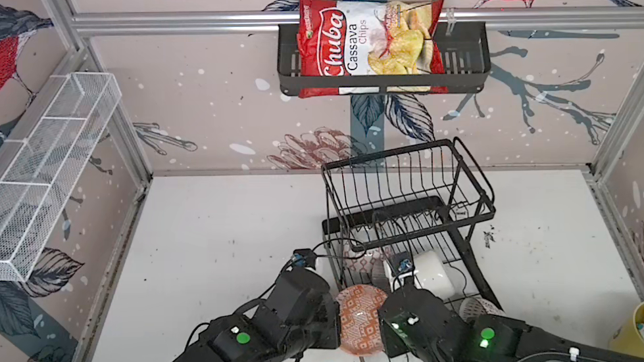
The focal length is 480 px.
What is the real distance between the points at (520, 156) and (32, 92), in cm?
110.0
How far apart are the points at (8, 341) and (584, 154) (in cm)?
131.7
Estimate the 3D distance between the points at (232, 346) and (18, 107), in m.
0.637
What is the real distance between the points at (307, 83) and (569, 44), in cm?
56.7
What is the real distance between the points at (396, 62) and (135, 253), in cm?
71.6
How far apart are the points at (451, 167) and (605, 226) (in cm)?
46.0
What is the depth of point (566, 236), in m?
1.093
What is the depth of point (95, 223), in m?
1.173
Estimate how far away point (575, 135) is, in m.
1.200
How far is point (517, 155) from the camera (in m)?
1.260
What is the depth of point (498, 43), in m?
1.002
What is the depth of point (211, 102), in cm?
112.8
